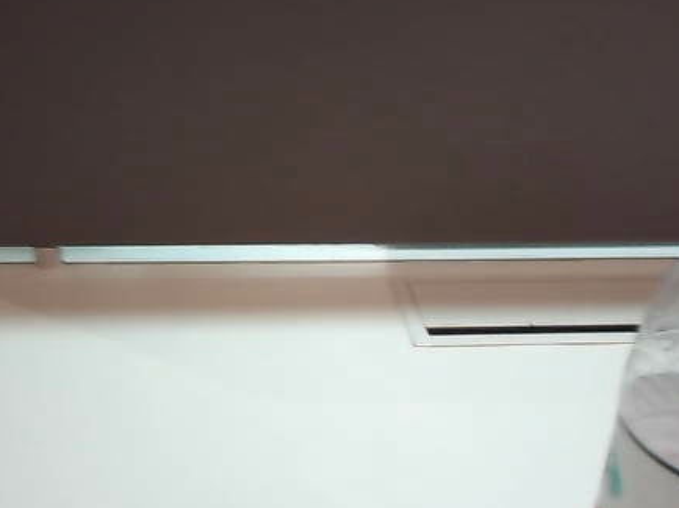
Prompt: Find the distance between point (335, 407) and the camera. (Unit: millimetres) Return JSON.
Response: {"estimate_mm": 462}

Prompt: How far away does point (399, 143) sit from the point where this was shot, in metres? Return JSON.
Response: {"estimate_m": 0.614}

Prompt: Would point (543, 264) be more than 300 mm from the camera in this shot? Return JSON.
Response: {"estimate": true}

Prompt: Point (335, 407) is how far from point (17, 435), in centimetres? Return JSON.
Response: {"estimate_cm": 19.6}

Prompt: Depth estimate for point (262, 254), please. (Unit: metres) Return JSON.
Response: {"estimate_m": 0.673}

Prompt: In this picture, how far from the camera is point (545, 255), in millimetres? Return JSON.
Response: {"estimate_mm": 698}

